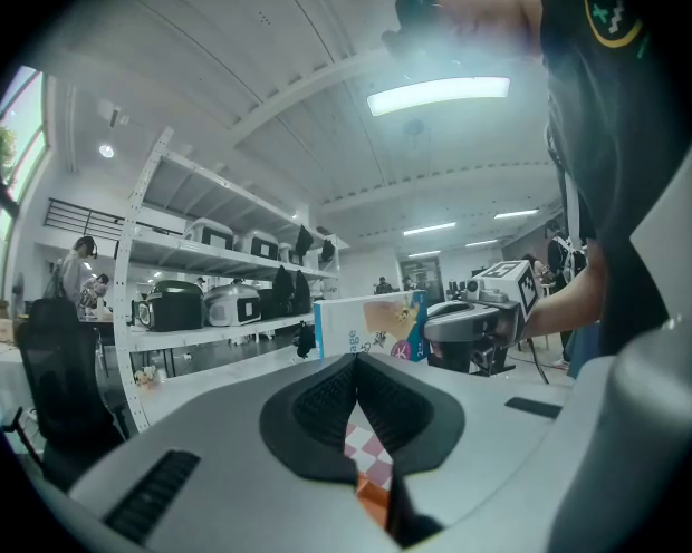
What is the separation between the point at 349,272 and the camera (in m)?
5.604

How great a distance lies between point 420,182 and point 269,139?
2.283 m

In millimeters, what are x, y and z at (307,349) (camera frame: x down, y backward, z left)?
(586, -1275, 309)

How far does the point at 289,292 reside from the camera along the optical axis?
46.76 inches

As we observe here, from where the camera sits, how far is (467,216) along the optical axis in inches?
147.73

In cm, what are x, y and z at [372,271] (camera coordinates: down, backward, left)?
(-16.6, -549.9, -86.5)

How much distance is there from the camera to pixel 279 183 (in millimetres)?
2054

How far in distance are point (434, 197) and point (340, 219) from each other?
2.027m

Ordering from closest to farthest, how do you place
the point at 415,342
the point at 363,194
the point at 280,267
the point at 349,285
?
the point at 415,342 < the point at 280,267 < the point at 363,194 < the point at 349,285

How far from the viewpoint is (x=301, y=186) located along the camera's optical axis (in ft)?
8.024

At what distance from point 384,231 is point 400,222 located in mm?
608

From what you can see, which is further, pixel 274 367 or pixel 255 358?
pixel 255 358

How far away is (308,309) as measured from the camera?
1655 millimetres

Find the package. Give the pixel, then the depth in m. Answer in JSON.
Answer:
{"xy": [368, 324], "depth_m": 0.161}

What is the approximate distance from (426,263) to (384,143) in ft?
15.809

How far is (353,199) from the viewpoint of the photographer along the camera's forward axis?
285.3 centimetres

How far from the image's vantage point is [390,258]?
5.413 meters

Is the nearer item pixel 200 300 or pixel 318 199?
pixel 200 300
